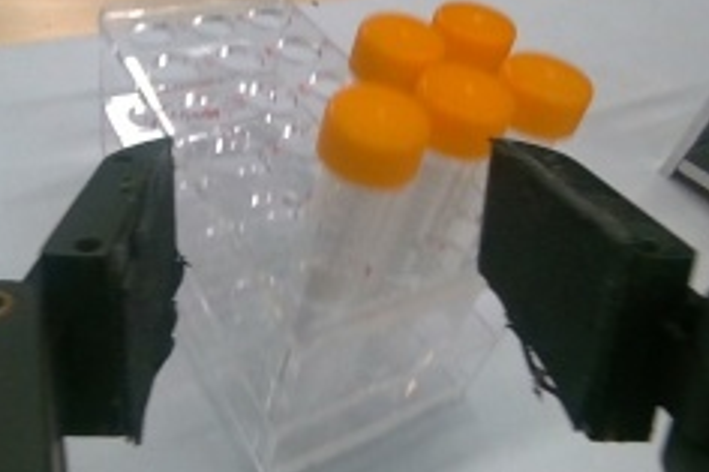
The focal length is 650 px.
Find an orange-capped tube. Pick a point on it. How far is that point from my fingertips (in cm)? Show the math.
Where the fingertips would meet: pixel (319, 223), depth ≈ 11.4 cm
Orange-capped tube: pixel (479, 31), depth ≈ 15.8 cm
Forward = object depth - fingertip depth = 15.8 - 11.4 = 4.4 cm
Right of the fingertips ≈ 4.3 cm
Down from the fingertips ≈ -4.4 cm
Straight-line distance = √(forward² + right² + down²) = √(4.4² + 4.3² + (-4.4)²) = 7.6 cm
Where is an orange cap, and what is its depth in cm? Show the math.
Pixel: (374, 136)
Opposite edges: (321, 122), (423, 148)
Apparent span = √((423 - 321)² + (148 - 122)²) = 105 px
Real span ≈ 2.1 cm
Distance from the camera = focal length × real span / apparent span = 650 × 2.1 / 105 = 13.0 cm
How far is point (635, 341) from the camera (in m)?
0.072
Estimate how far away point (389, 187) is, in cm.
13.2
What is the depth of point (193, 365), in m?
0.216
